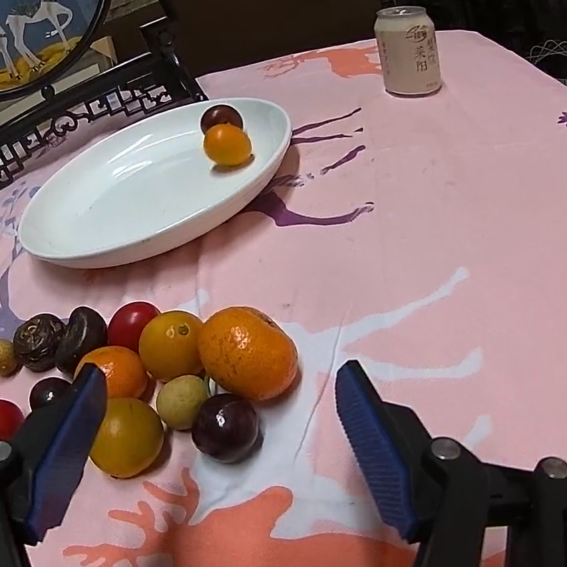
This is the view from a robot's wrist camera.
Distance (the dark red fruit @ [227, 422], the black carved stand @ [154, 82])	495 millimeters.
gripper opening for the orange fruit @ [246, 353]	45 millimeters.
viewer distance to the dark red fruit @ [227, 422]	153 millimeters.
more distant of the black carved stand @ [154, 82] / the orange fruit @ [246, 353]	The black carved stand.
